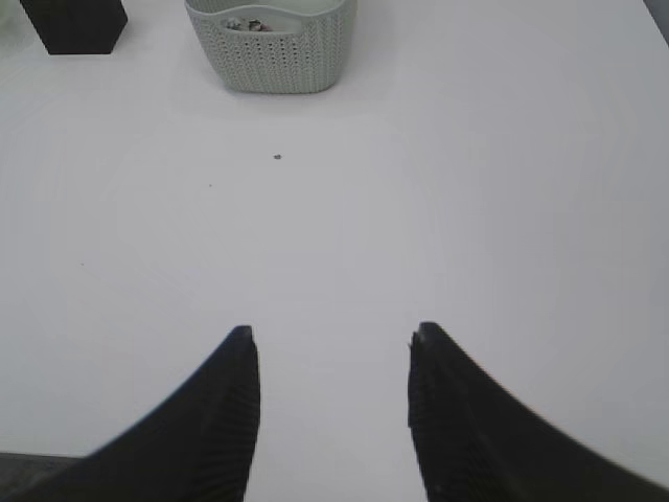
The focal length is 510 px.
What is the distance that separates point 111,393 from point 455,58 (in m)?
0.435

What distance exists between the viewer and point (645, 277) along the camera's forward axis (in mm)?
367

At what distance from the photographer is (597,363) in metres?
0.332

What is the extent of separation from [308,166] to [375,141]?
66mm

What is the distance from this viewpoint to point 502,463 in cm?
6.7

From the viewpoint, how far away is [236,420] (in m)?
0.094

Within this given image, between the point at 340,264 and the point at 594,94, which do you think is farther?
the point at 594,94

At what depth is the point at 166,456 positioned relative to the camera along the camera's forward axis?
0.228ft

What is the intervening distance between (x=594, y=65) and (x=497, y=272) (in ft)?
0.891

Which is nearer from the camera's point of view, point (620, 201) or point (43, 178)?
point (620, 201)

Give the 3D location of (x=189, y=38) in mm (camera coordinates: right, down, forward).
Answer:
(-165, -216, 578)

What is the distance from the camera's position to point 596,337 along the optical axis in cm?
34.3

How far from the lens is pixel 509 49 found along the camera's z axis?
1.745 ft

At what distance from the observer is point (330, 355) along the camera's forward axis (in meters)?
0.346

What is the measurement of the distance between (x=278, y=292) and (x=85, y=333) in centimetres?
13.9

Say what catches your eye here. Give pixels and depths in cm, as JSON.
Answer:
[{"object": "basket", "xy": [274, 43], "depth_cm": 45.4}]

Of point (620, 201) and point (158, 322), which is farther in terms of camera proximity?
point (620, 201)

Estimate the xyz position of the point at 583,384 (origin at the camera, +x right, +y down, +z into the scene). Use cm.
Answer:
(15.5, 9.6, 32.5)
